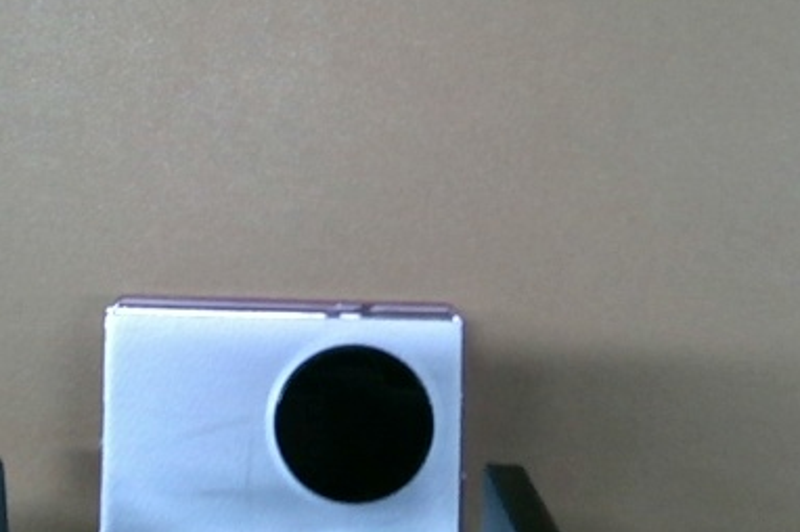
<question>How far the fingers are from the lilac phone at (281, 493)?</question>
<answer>13 millimetres</answer>
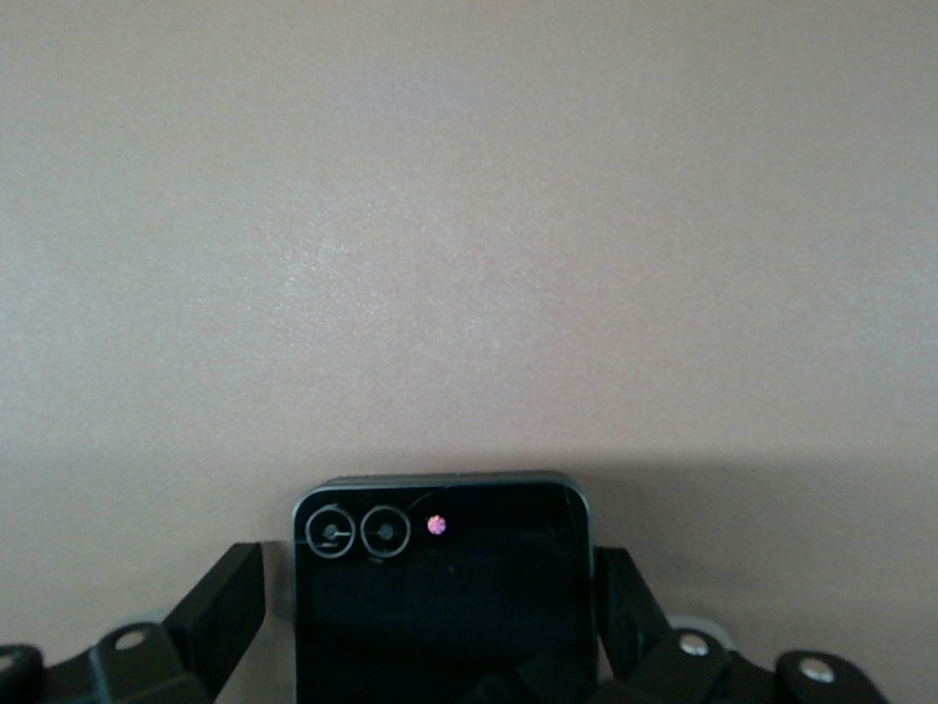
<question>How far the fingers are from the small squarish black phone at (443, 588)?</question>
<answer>29 millimetres</answer>
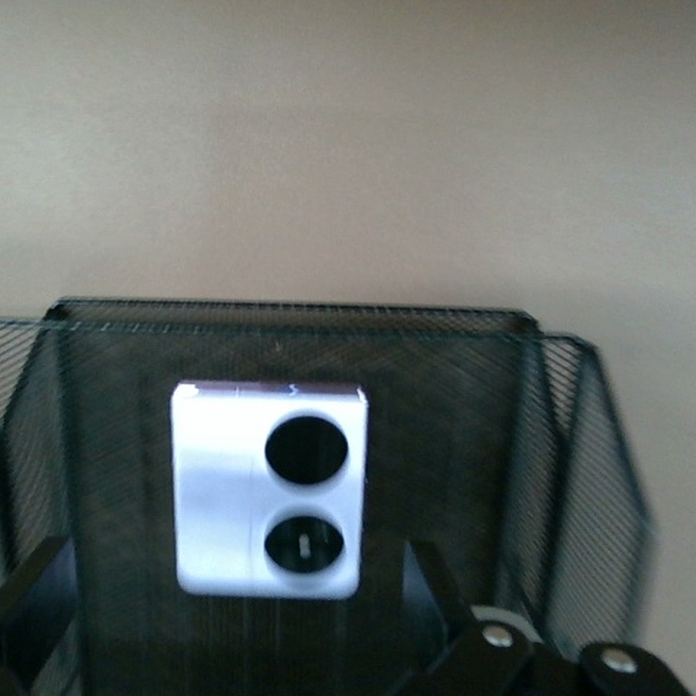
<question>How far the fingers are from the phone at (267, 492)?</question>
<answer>55 millimetres</answer>
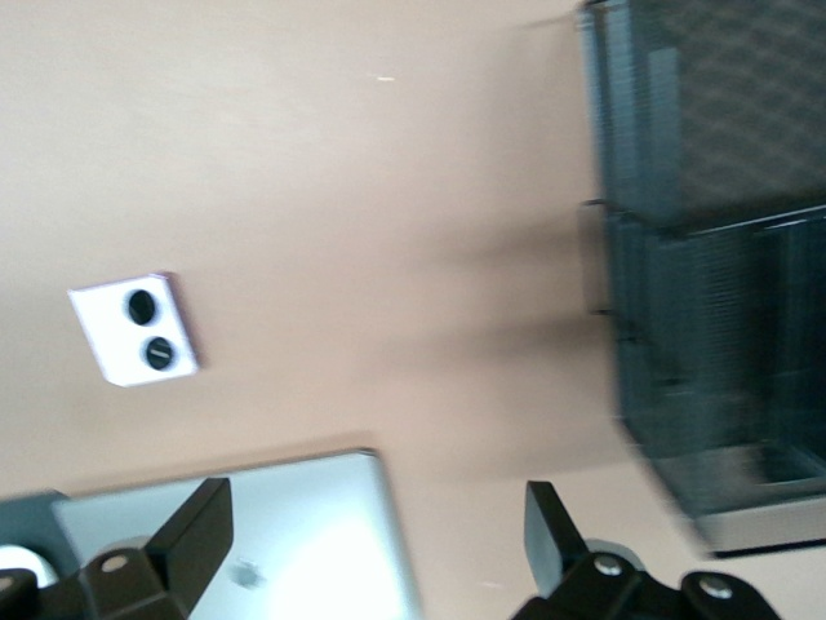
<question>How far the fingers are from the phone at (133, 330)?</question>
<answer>339 millimetres</answer>
